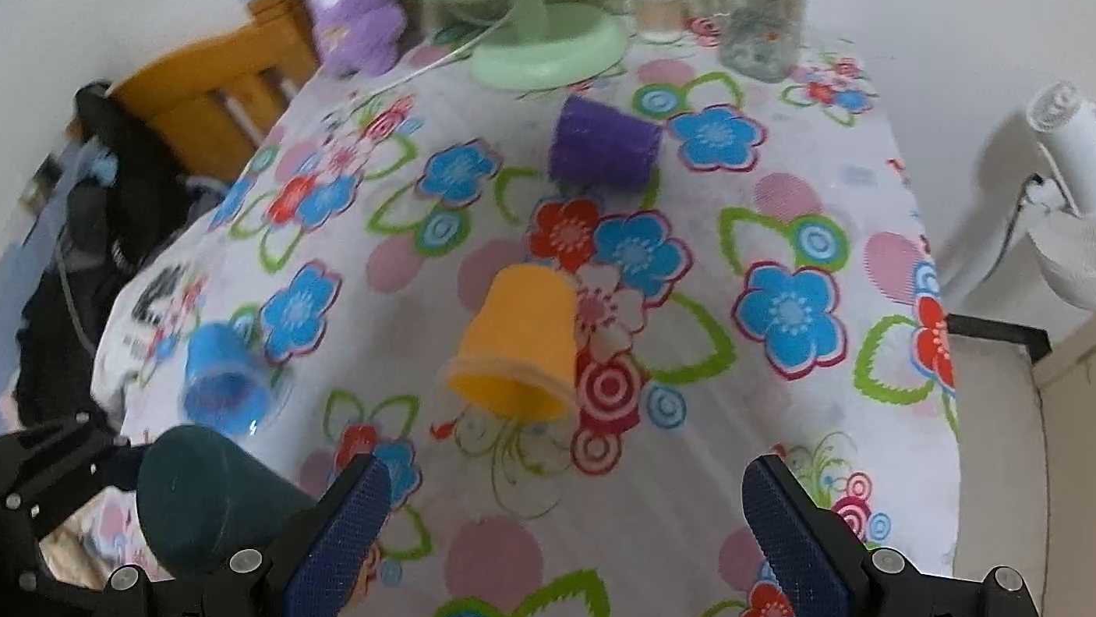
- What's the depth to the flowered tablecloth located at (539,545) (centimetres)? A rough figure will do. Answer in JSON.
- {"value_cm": 25}
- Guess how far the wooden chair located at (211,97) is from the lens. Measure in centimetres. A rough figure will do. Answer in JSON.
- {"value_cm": 64}
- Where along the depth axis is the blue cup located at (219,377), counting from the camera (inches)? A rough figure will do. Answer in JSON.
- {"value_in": 11}
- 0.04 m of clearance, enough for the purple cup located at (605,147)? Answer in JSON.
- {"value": false}
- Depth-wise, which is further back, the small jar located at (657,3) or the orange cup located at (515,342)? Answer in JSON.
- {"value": "small jar"}
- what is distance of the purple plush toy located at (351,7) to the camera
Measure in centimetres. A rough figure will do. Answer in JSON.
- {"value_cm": 43}
